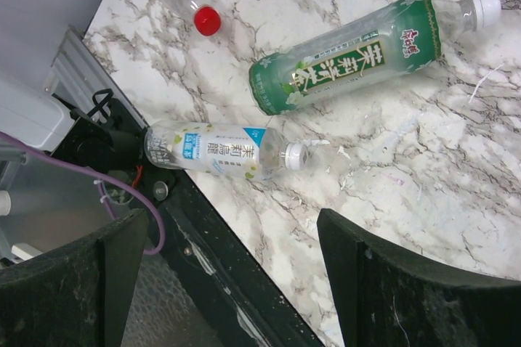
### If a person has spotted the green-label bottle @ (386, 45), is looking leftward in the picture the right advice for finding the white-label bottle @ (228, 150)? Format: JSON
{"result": "yes"}

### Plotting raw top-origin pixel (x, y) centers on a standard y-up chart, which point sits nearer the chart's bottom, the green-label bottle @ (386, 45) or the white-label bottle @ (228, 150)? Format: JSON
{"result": "the green-label bottle"}

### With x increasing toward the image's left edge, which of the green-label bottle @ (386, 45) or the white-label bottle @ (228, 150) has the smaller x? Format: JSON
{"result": "the green-label bottle"}

